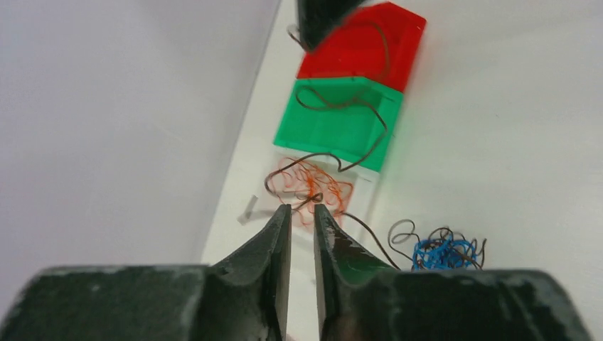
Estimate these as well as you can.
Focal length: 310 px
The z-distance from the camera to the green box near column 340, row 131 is 53.2 centimeters.
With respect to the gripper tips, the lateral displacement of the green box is 6.3 centimeters to the right.
